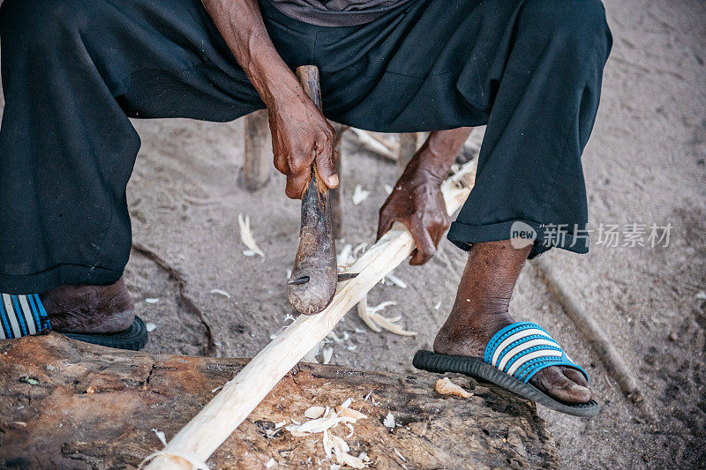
The blue and white striped sandal at <513, 364> has a depth from the camera of 1.25 m.
Point <504, 156> has a depth from the camera of 1.23 m.
Point <284, 121> has a depth from the camera of 1.28 m.
Point <244, 31> has a depth from the camera of 1.31 m.
